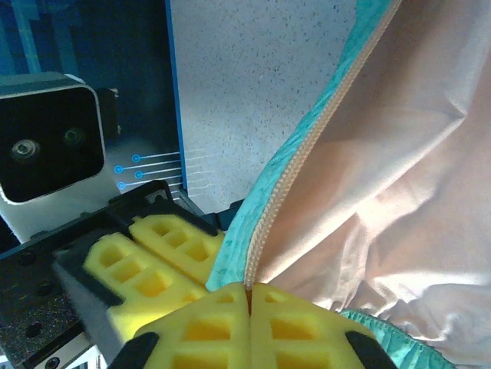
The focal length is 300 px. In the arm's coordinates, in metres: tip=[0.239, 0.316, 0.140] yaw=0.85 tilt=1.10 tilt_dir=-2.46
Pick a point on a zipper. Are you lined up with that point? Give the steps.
Zipper: at (284, 184)
Where the gripper would land if lowered vertically: (465, 223)
Gap right in the image ≈ 0.002 m
Gap up in the image ≈ 0.036 m
Image right, in the arm's axes = (cos(yaw), sin(yaw)) = (cos(0.85), sin(0.85)) = (0.660, 0.751)
Image up, in the arm's axes = (-sin(yaw), cos(yaw)) = (-0.751, 0.660)
Move = gap right · image right + gap up · image up = 0.002 · (0.660, 0.751) + 0.036 · (-0.751, 0.660) = (-0.026, 0.025) m
Target = tip + move = (0.239, 0.316) + (-0.026, 0.025) = (0.213, 0.341) m
Length of the move = √((-0.026)² + 0.025²) = 0.036 m
Lined up (within 0.02 m)? 0.036 ≥ 0.02, so no
